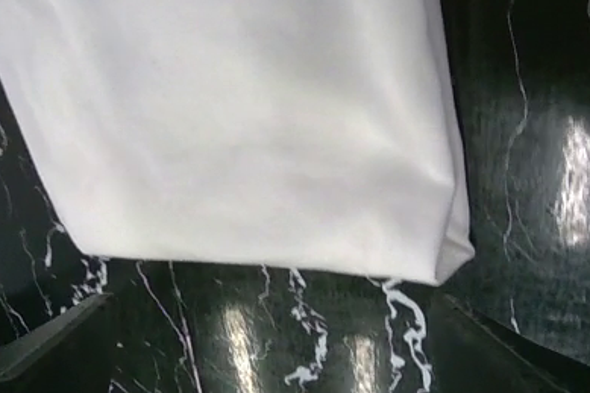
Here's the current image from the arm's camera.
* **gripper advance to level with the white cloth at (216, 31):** 11.4 cm
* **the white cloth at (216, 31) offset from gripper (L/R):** Left: 2.0 cm
